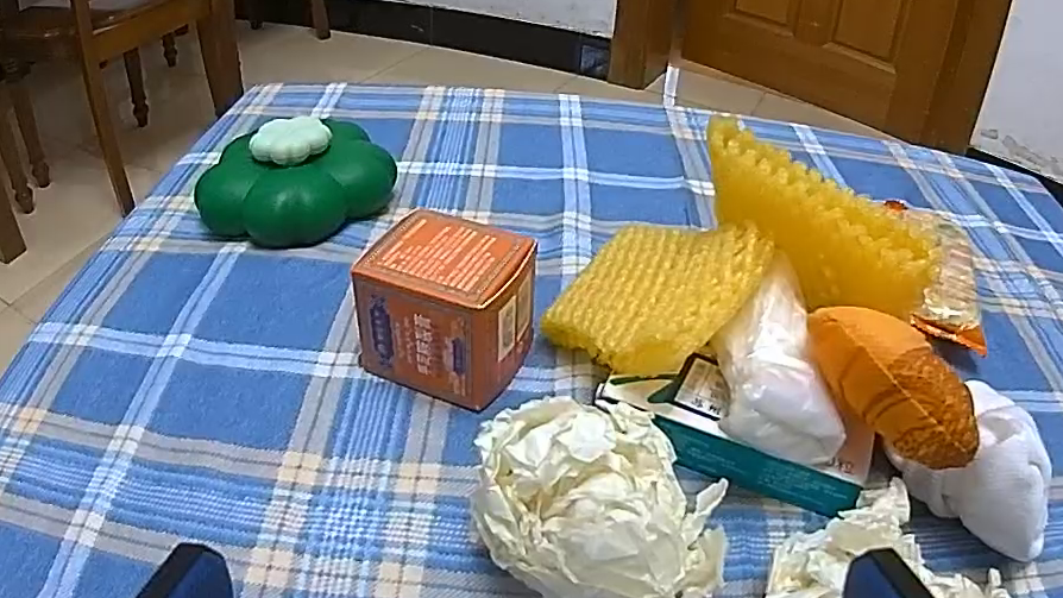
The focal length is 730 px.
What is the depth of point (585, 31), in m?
1.926
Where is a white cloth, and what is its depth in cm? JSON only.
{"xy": [1001, 486], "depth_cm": 17.8}
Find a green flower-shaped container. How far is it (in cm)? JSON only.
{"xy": [268, 201], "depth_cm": 29.9}
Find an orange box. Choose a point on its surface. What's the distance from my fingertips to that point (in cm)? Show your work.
Where the fingertips would meet: at (540, 531), depth ≈ 13.1 cm
Orange box: at (446, 288), depth ≈ 22.3 cm
Forward = object depth - fingertip depth = 22.3 - 13.1 = 9.2 cm
Right of the fingertips ≈ -2.9 cm
Down from the fingertips ≈ -5.1 cm
Straight-line distance = √(forward² + right² + down²) = √(9.2² + (-2.9)² + (-5.1)²) = 10.9 cm
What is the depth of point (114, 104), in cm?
177.2
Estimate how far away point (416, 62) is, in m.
2.032
